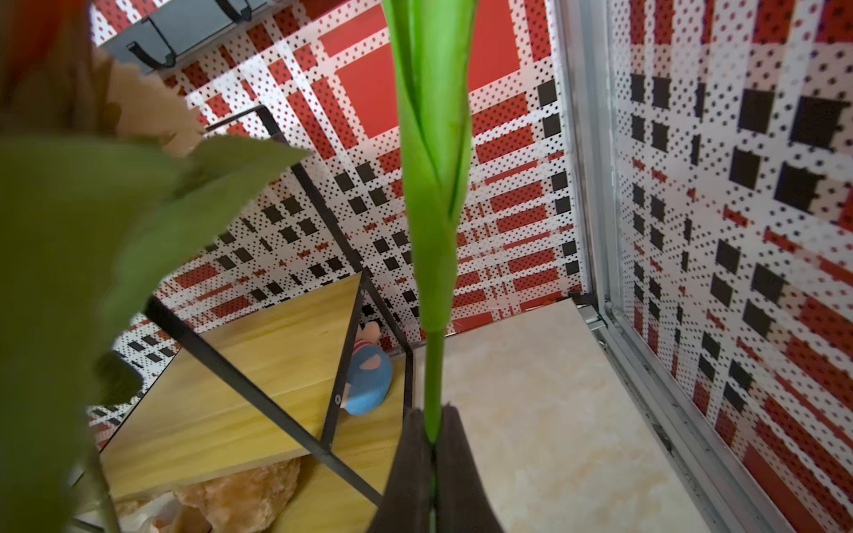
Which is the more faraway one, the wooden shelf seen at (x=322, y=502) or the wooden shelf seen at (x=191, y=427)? The wooden shelf seen at (x=322, y=502).
